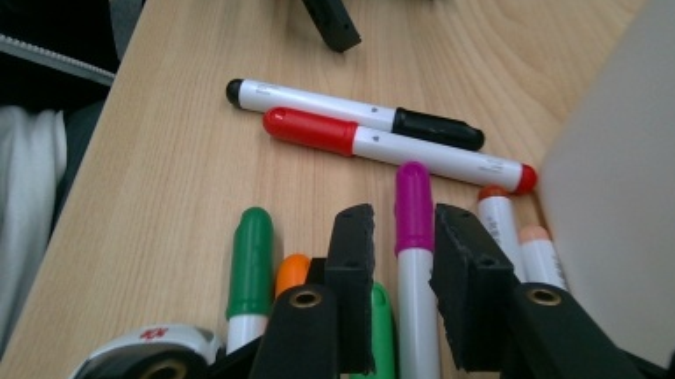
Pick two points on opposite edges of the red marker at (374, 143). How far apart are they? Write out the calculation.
True size ≈ 13.4 cm
Edge pixels: (263, 119), (535, 179)
Size in the image = sqrt((535 - 263)^2 + (179 - 119)^2) = 279 px
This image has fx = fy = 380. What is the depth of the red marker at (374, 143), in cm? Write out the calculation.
Depth = focal length * true size / size in the image = 380 * 13.4 / 279 = 18.3 cm
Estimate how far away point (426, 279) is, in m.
0.15
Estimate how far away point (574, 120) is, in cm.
15.2
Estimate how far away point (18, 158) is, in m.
0.23
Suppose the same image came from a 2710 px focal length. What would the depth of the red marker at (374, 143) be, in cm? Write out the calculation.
Depth = focal length * true size / size in the image = 2710 * 13.4 / 279 = 130.2 cm
